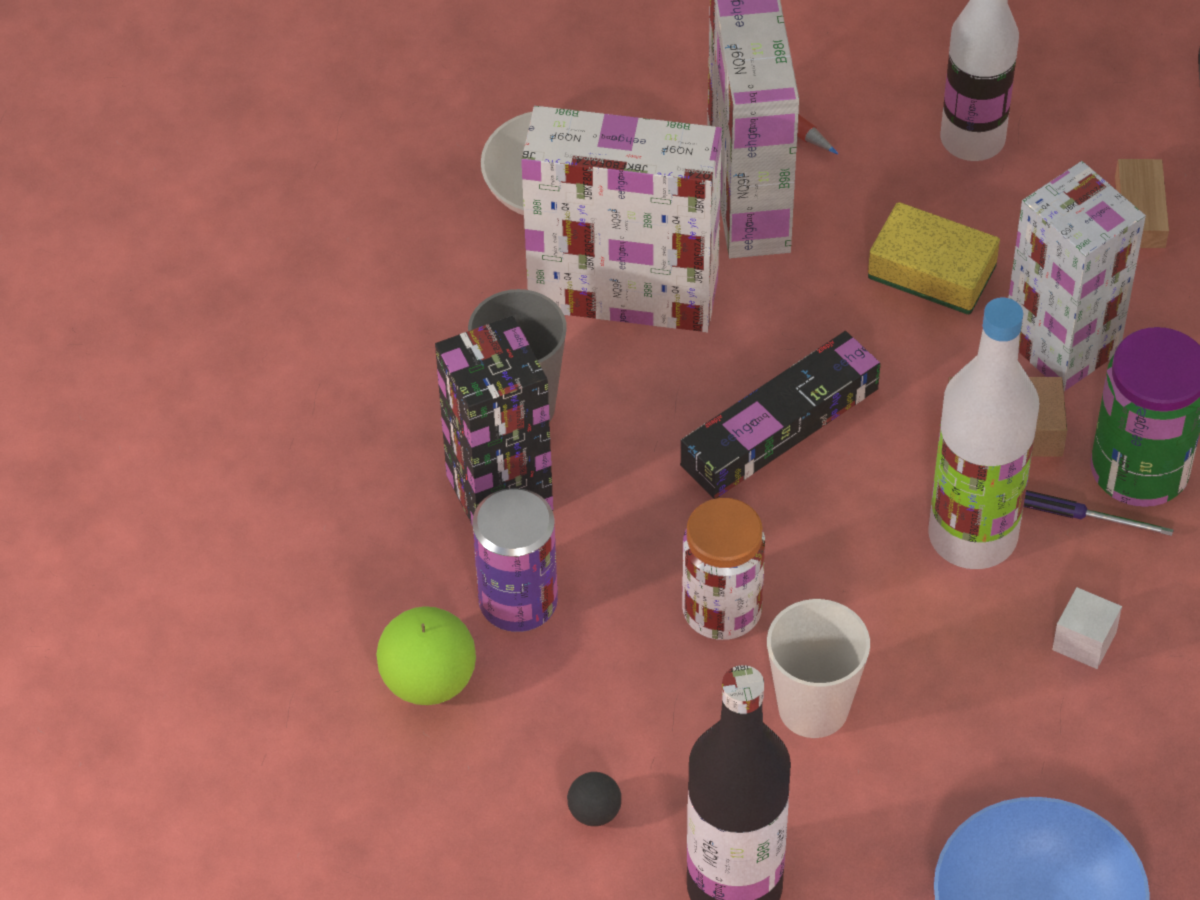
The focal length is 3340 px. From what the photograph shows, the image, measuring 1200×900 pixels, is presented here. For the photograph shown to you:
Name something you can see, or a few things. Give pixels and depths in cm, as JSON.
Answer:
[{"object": "box", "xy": [753, 123], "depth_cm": 284.6}, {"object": "cup", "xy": [816, 664], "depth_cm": 271.8}]

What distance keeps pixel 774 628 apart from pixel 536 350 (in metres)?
0.376

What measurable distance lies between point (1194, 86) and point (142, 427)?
3.358ft

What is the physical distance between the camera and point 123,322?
2.960 meters

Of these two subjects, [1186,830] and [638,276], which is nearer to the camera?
[1186,830]

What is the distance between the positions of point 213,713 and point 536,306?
442mm

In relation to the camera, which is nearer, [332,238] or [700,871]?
[700,871]

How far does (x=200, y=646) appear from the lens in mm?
2762

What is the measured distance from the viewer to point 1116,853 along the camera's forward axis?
2.601 m

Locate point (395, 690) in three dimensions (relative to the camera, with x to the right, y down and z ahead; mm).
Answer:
(-165, 194, 2693)

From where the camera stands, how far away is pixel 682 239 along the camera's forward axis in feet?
9.332

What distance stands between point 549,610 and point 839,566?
0.249 meters

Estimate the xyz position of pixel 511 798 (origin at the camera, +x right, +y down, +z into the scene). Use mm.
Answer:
(-71, 279, 2675)

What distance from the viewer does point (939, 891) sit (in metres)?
2.575

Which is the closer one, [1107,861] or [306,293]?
[1107,861]

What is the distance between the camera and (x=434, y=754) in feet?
8.857

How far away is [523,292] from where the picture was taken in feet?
9.285

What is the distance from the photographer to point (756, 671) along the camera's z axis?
7.836 feet
